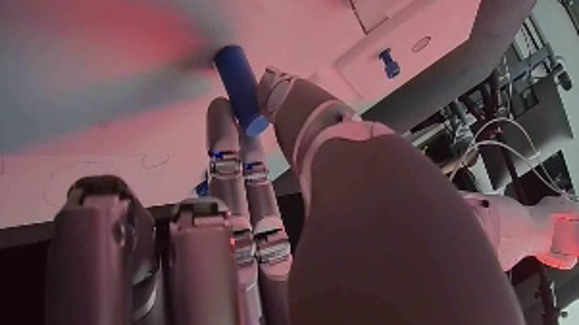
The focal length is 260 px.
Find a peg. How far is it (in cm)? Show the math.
Position in the image: (239, 85)
Opposite edges: (225, 46), (259, 134)
Apparent size = √((259 − 225)² + (134 − 46)²) = 94 px
True size ≈ 4.7 cm
Depth = focal length × true size ÷ apparent size = 260 × 4.7 ÷ 94 = 13.0 cm
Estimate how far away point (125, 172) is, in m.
0.179
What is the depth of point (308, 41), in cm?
16.8
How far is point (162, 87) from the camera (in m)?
0.133
